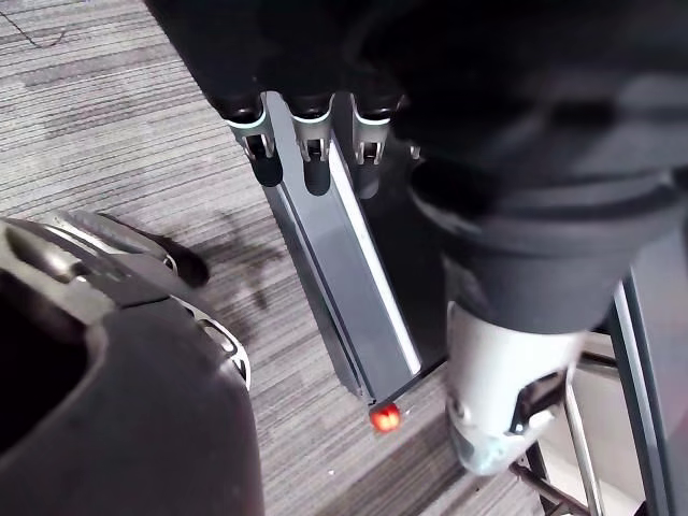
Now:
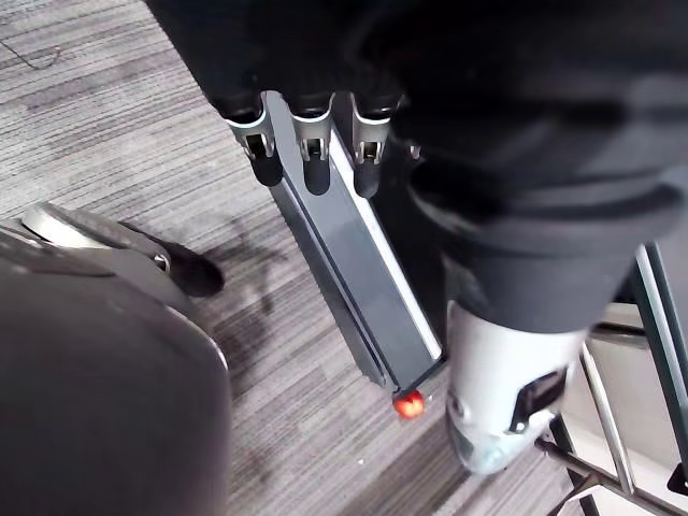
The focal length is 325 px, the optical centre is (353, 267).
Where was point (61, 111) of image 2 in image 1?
[59, 91]
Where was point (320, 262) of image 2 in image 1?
[307, 266]
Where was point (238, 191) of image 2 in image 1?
[231, 188]
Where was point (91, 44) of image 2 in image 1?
[98, 28]
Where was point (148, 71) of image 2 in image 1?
[152, 60]
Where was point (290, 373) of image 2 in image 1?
[267, 376]
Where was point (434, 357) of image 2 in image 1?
[413, 372]
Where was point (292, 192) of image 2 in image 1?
[284, 194]
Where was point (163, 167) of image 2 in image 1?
[157, 156]
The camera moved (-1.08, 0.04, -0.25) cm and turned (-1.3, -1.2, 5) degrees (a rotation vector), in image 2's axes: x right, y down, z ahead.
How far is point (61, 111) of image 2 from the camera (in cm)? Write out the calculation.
Same point in image 1: (59, 91)
Lens distortion: small
With the camera's turn undone = (59, 91) rotated by (1.3, 1.2, -5) degrees = (54, 111)
Shift in x = 54 - 61 = -7 px, too small to triangulate
Depth ≈ 47.9 cm
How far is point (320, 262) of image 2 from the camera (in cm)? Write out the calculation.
Same point in image 1: (307, 266)
Lens distortion: small
With the camera's turn undone = (307, 266) rotated by (1.3, 1.2, -5) degrees = (314, 262)
Shift in x = 314 - 320 = -6 px, too small to triangulate
Depth ≈ 51.1 cm
